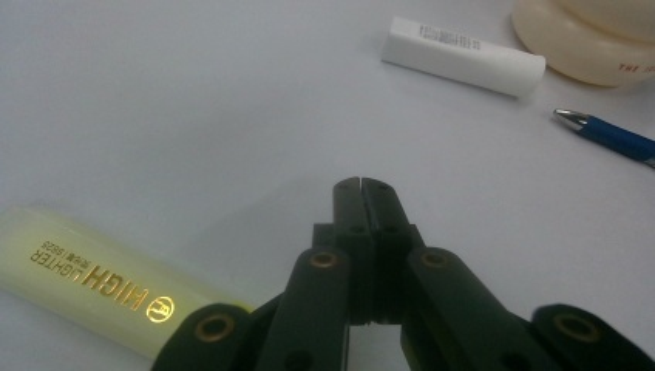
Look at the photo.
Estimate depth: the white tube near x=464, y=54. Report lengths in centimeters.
18.6 cm
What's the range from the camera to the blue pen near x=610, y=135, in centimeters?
18.5 cm
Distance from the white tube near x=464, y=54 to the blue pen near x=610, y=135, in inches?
3.7 in
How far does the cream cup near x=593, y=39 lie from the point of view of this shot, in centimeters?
19.6 cm
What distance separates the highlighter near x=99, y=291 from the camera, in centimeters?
10.2 cm
